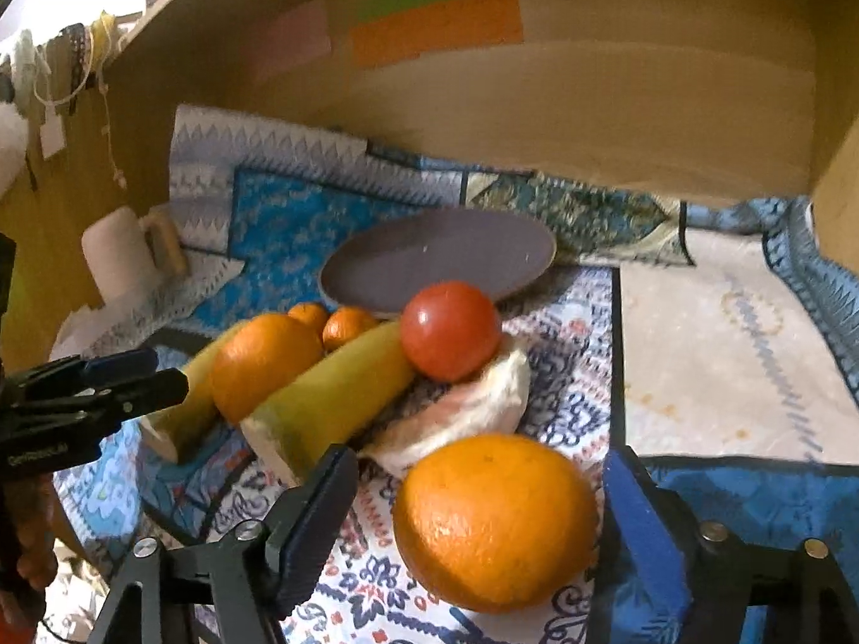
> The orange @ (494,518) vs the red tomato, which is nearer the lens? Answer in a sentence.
In the depth comparison of the orange @ (494,518) and the red tomato, the closer one is the orange.
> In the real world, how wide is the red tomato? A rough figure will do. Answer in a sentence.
Measured across, the red tomato comes to 48mm.
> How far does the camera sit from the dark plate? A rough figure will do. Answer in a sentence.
The distance between the camera and the dark plate comes out to 326mm.
